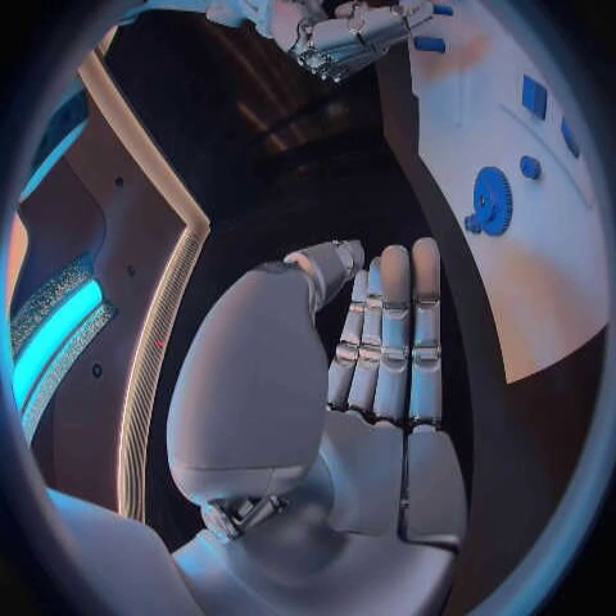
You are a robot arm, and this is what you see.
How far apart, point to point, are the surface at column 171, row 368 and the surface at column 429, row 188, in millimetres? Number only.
1657
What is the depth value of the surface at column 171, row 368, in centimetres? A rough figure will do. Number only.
107
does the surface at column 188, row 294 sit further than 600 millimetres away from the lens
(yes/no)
Yes.
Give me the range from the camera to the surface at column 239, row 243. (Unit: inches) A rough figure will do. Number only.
45
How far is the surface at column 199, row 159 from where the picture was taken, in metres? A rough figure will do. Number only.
1.14
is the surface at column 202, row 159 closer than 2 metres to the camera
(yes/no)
Yes.
